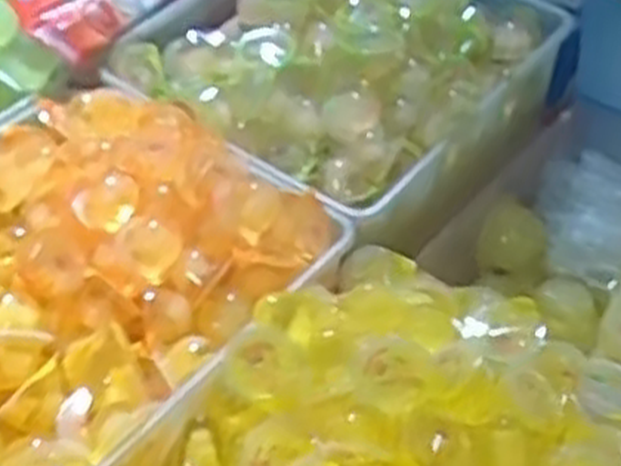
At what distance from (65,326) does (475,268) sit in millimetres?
331

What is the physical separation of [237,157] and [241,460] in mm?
247

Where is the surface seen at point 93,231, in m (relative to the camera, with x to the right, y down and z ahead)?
(-0.149, -0.001, 0.729)

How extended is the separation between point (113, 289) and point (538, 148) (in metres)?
0.416

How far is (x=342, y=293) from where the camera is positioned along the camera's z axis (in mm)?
692

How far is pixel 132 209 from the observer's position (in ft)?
2.369

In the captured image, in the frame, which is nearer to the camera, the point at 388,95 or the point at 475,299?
the point at 475,299

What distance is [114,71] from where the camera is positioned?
0.874m

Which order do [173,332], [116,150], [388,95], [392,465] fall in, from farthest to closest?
[388,95] > [116,150] > [173,332] > [392,465]

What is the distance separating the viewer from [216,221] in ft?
2.327

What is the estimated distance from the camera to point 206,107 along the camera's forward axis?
0.809m

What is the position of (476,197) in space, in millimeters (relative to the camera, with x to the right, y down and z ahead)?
(136, -29, 857)

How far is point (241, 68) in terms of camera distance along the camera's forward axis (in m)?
0.843

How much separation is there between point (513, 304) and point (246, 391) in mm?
189

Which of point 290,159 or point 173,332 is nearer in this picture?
point 173,332

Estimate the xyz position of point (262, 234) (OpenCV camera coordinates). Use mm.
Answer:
(-32, 1, 706)

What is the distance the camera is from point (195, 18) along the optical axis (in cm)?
94.4

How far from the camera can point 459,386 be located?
0.585m

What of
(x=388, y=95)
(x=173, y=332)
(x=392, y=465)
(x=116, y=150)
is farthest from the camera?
(x=388, y=95)

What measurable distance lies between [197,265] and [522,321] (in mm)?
215

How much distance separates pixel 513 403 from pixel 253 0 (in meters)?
0.470

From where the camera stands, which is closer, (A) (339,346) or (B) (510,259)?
(A) (339,346)

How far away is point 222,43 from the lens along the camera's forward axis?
0.885 m
